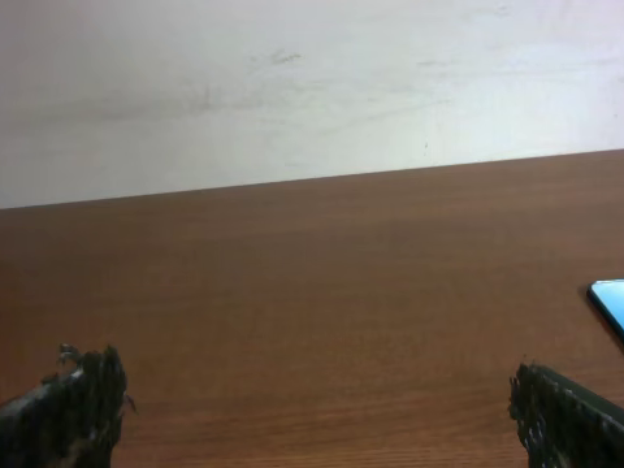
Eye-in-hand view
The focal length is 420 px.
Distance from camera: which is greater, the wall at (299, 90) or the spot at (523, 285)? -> The wall at (299, 90)
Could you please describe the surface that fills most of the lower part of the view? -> It is a flat, brown surface that looks like wood.
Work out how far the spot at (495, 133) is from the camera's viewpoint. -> 58.8 cm
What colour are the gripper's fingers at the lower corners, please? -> Black or dark grey.
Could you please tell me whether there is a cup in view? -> No, there isn't.
